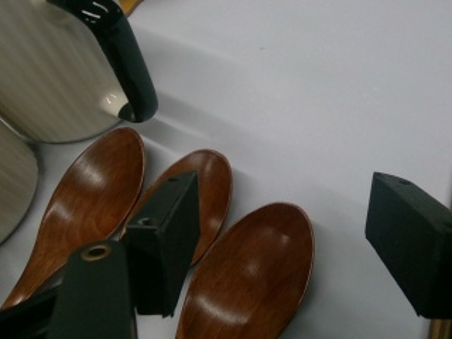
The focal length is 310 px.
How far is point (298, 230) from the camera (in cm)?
12.4
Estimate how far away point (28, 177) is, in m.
0.150
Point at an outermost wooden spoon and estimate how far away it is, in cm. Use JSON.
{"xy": [96, 191], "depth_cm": 15.1}
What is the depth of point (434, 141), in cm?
16.4
